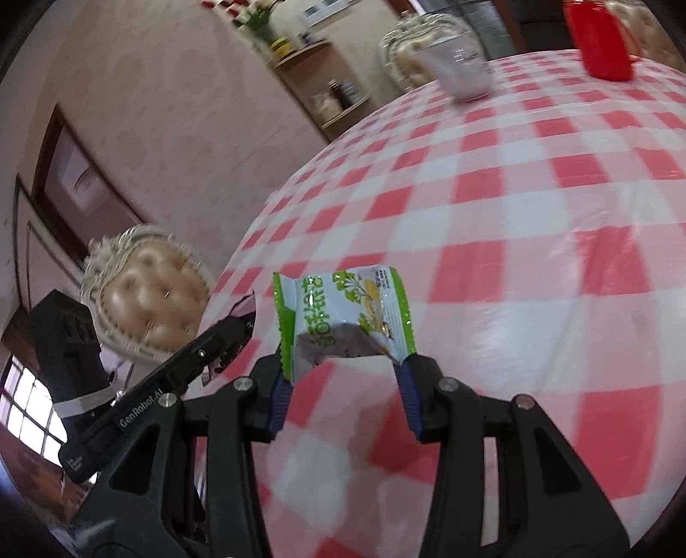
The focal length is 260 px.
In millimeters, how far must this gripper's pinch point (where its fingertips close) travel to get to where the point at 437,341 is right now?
62

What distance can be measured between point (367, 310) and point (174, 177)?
1.309 metres

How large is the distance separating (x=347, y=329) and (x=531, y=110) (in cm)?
41.4

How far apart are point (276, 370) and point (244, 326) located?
4.24 inches

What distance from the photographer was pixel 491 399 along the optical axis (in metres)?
0.071

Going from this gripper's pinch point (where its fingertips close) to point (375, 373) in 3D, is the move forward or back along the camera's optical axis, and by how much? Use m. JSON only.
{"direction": "forward", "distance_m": 0.034}

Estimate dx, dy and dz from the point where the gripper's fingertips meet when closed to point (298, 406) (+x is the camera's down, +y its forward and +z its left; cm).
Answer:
(6.7, 4.7, 3.7)

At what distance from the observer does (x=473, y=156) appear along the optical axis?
269mm

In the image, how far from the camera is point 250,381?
79mm

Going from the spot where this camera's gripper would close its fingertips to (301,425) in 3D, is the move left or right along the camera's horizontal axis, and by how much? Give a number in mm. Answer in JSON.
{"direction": "left", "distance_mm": 33}

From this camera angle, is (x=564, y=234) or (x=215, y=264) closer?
(x=564, y=234)

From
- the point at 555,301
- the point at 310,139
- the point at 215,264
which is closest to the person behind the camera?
the point at 555,301

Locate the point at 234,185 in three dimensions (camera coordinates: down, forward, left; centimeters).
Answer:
(-37.3, 108.3, 50.8)

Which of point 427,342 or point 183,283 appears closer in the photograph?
point 427,342

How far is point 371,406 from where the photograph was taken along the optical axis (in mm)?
147

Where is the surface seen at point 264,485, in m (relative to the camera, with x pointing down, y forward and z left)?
(0.159, 0.137, 0.060)

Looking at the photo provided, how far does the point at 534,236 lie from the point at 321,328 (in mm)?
164

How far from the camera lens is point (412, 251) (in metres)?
0.224

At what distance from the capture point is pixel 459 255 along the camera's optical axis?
0.190 m

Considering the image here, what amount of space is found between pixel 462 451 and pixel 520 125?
14.75 inches

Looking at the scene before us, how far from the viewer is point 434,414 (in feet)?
0.225

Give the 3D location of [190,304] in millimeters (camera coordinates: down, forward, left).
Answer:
(124, 769, 522)

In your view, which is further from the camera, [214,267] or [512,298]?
[214,267]

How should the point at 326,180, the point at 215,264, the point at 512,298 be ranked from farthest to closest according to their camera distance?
the point at 215,264, the point at 326,180, the point at 512,298

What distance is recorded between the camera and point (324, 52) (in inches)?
38.26

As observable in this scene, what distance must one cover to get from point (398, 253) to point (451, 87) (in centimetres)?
39.6

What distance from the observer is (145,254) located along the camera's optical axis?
0.717 m
